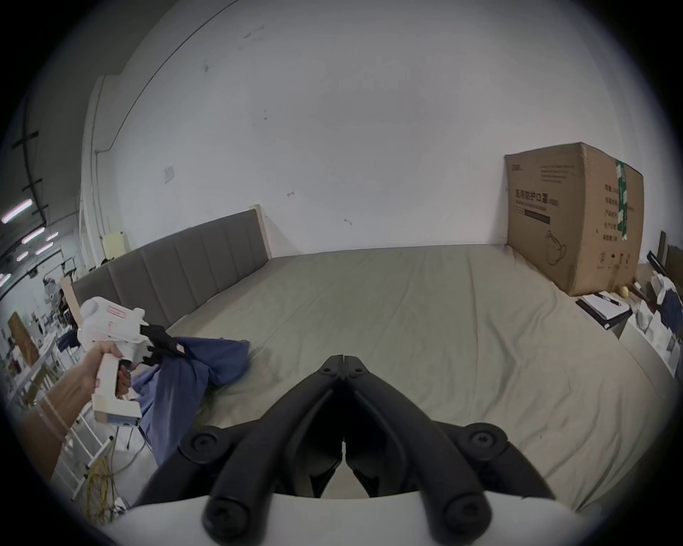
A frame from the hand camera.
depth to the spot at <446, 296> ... 551 mm
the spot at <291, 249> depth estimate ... 1301 mm
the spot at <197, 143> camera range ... 1144 mm
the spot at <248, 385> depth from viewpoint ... 361 mm
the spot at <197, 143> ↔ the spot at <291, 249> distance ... 1243 mm
